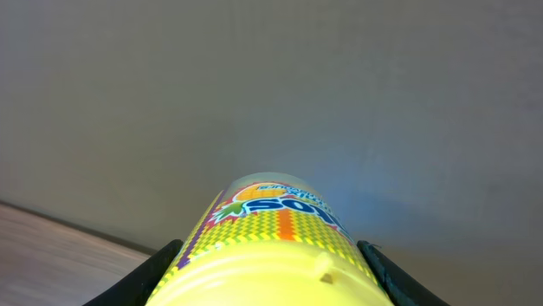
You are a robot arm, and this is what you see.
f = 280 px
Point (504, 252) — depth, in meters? It's about 0.198 m away.
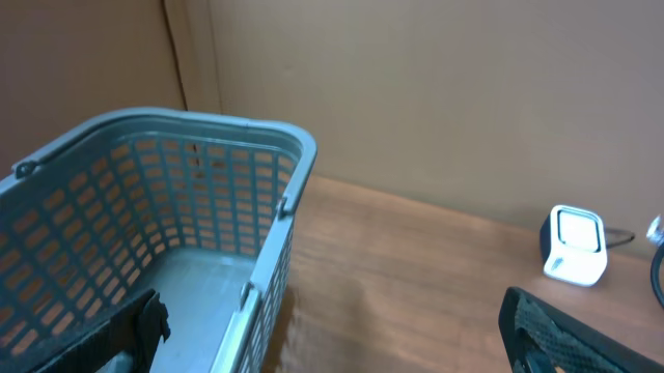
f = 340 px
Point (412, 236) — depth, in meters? It's about 0.694 m away.
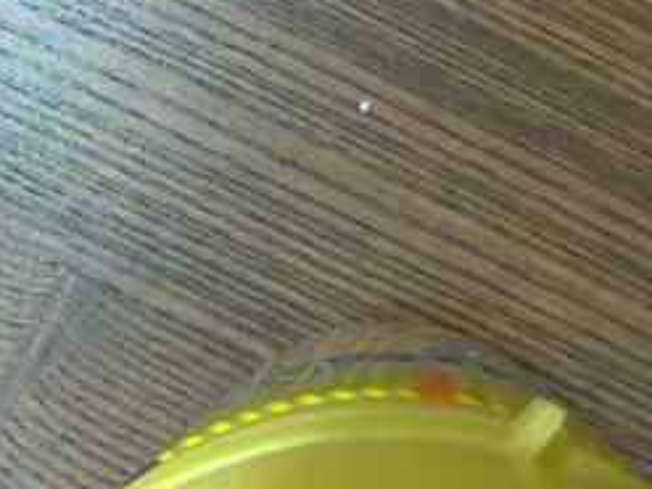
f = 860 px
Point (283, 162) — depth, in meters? It's about 0.133 m away.
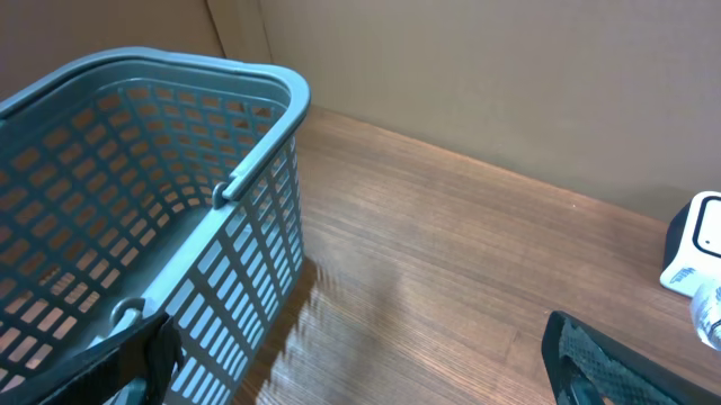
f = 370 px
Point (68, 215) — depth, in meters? It's about 0.421 m away.
